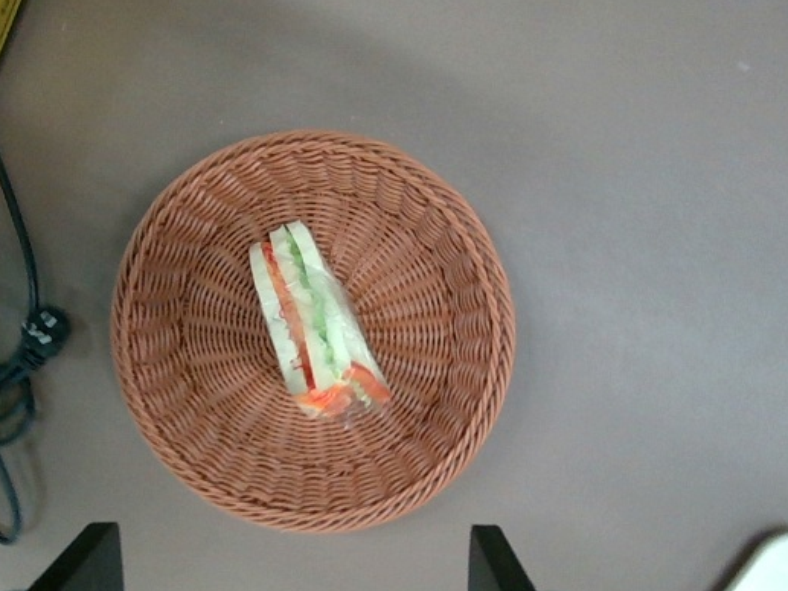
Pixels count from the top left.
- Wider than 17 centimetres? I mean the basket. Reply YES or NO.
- YES
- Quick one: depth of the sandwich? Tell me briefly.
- Around 37.2 centimetres.
